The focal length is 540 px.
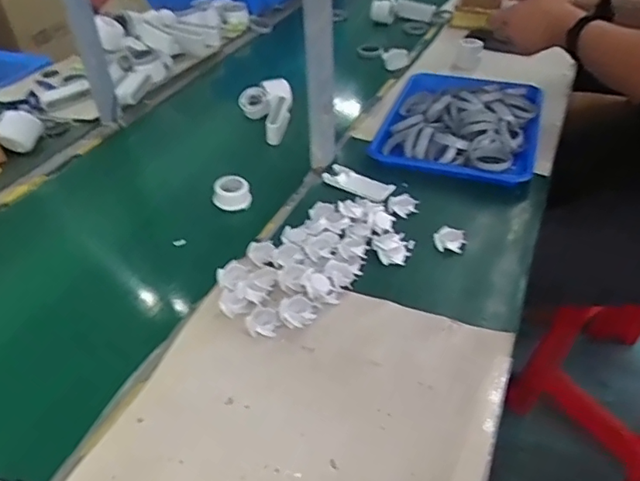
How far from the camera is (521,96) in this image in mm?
938

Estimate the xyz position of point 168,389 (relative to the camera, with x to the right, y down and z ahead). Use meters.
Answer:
(-0.152, 0.149, 0.547)

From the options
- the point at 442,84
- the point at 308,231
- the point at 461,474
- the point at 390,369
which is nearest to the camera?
the point at 461,474

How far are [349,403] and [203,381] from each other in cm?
15.1

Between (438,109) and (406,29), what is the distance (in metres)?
0.491

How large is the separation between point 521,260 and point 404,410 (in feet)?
0.857

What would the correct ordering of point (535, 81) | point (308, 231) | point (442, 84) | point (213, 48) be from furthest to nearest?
point (213, 48)
point (535, 81)
point (442, 84)
point (308, 231)

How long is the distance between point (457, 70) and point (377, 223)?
0.577 m

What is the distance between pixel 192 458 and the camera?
1.611ft

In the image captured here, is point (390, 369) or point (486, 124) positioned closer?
point (390, 369)

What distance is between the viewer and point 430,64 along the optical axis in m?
1.141

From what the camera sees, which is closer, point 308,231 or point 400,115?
point 308,231

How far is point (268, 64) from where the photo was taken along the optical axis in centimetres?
132.7

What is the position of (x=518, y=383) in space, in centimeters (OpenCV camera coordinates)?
(42.9, 30.9, 117.4)

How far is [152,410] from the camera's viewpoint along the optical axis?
528mm

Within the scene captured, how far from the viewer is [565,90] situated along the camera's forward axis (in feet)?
3.333

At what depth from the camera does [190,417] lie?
1.718 ft

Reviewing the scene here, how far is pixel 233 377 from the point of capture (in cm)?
55.9

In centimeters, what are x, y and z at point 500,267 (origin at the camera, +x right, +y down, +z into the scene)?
(22.2, 3.3, 66.8)

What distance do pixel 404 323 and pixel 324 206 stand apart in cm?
22.3

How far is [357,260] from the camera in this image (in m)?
0.670

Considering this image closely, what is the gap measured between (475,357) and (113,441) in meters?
0.364

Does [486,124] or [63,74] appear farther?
[63,74]
